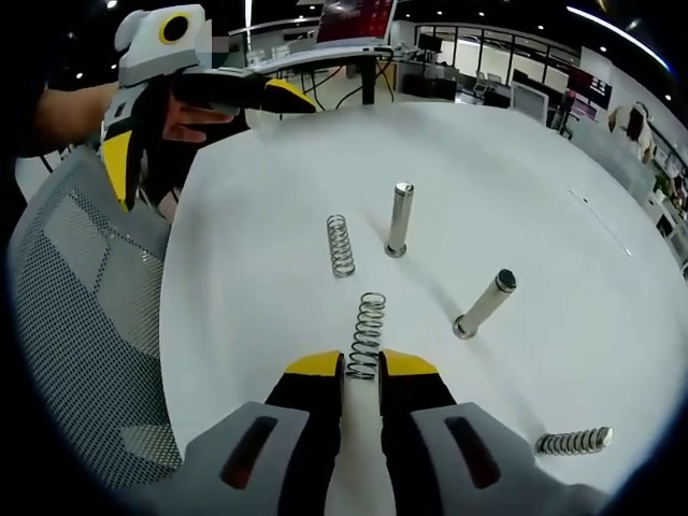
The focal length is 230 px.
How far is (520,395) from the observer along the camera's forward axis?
9.2cm

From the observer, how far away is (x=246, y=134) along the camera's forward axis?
0.385 m

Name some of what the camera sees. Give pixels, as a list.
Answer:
- grey mesh chair (87,324)

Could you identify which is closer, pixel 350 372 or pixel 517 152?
pixel 350 372

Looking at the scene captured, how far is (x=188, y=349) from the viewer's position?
119 millimetres

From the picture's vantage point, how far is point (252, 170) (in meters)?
0.270

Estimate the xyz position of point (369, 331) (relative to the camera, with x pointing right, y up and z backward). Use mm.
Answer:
(9, -47, -131)

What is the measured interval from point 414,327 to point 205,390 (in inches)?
5.52

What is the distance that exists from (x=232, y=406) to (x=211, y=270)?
112 millimetres

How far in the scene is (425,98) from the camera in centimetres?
374.4

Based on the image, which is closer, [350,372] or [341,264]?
[350,372]

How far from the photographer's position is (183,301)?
5.68 inches

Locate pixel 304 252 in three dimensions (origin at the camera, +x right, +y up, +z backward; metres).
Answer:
(-0.038, 0.002, -0.174)

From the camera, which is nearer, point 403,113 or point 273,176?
point 273,176

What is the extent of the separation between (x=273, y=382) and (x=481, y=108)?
2.863ft

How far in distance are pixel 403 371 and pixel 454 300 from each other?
7.6cm

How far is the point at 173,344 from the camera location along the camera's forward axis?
0.120 m

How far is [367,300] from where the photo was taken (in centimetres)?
14.5
